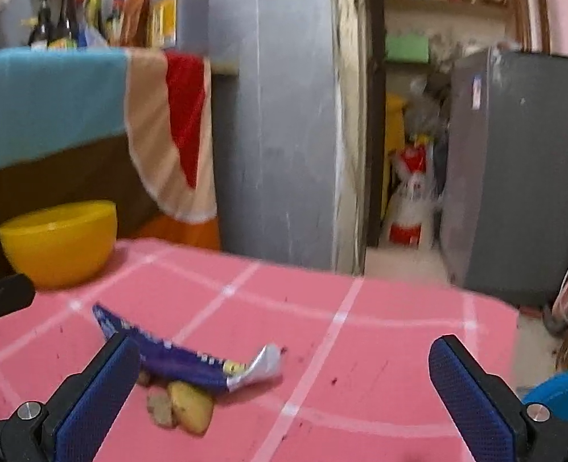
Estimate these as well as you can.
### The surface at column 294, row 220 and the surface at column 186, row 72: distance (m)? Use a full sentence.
The real-world distance between the surface at column 294, row 220 and the surface at column 186, row 72 is approximately 0.379 metres.

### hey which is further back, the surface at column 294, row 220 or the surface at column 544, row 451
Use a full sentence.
Between the surface at column 294, row 220 and the surface at column 544, row 451, the object deeper in the scene is the surface at column 294, row 220.

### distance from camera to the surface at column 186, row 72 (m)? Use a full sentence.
In camera coordinates, the surface at column 186, row 72 has a depth of 0.491 metres.

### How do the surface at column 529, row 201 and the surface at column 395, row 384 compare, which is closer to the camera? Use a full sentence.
Between the surface at column 395, row 384 and the surface at column 529, row 201, the nearer to the camera turns out to be the surface at column 395, row 384.

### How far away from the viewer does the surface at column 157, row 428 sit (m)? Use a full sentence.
From the lens, the surface at column 157, row 428 is about 0.167 metres away.

